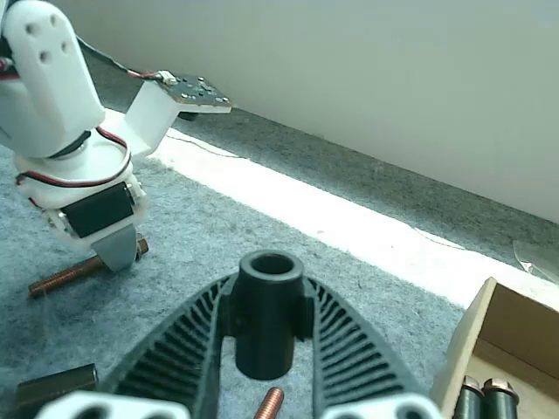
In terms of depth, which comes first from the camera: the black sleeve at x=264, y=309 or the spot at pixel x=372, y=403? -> The spot at pixel x=372, y=403
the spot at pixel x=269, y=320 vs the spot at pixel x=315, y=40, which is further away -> The spot at pixel x=315, y=40
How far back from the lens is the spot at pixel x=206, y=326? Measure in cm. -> About 10.1 centimetres
